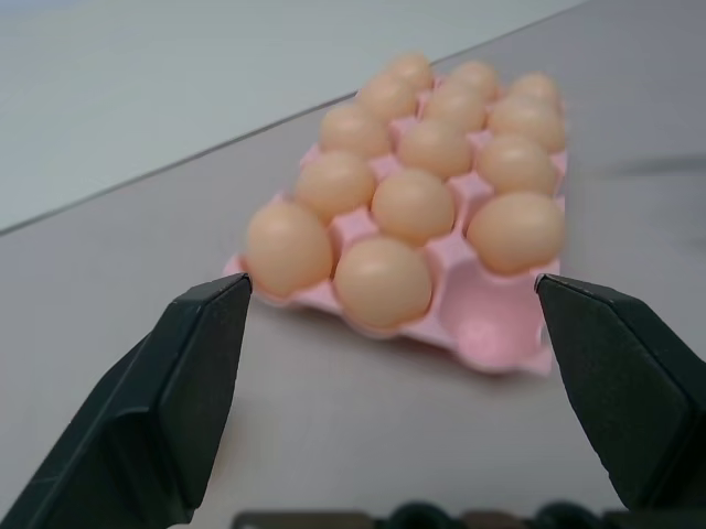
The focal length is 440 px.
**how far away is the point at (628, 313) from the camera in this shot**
From where the picture was taken, the point at (628, 313) is about 7.4 cm away.

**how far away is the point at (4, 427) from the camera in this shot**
From where the picture was taken, the point at (4, 427) is about 16.3 cm away.

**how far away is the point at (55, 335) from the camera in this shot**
From where the picture was taken, the point at (55, 335) is about 19.0 cm away.

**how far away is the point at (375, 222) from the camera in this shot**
From where the picture was taken, the point at (375, 222) is about 19.9 cm away.

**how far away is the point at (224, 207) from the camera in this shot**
From where the picture was taken, the point at (224, 207) is about 25.3 cm away.

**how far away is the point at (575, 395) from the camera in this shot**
From where the picture was taken, the point at (575, 395) is about 8.6 cm away.

